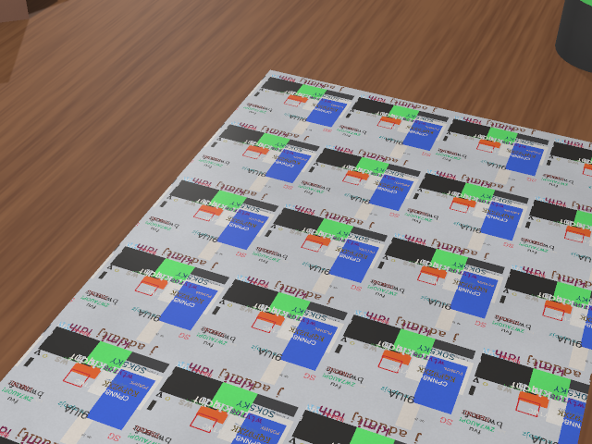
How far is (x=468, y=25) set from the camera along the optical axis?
59.0cm

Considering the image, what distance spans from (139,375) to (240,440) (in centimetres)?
5.1

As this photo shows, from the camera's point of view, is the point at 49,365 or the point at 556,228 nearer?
the point at 49,365

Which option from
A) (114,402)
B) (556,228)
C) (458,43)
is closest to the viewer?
(114,402)

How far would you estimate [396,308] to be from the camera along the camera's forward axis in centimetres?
38.8

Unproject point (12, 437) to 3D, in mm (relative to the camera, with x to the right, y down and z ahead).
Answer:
(-103, 78, 333)

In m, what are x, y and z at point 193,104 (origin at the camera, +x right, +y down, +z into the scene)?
(-0.057, -0.065, 0.509)

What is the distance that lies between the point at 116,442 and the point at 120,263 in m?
0.098

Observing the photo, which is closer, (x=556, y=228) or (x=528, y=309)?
(x=528, y=309)

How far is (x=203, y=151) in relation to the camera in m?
0.475

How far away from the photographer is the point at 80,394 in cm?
34.9

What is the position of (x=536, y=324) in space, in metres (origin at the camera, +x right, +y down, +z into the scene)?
(0.100, 0.043, 0.383)

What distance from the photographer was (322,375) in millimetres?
359

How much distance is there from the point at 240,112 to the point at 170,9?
13.3 cm

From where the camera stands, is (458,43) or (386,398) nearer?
(386,398)

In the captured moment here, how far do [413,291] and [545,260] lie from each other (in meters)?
0.065

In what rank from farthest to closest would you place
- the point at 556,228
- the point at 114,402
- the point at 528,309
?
the point at 556,228 > the point at 528,309 > the point at 114,402

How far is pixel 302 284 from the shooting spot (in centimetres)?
39.9

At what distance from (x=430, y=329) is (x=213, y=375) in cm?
9.2

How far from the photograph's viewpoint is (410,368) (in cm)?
36.2

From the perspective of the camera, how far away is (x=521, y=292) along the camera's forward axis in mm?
397

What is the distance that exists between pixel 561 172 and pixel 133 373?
24.1 centimetres

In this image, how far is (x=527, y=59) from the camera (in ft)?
1.826
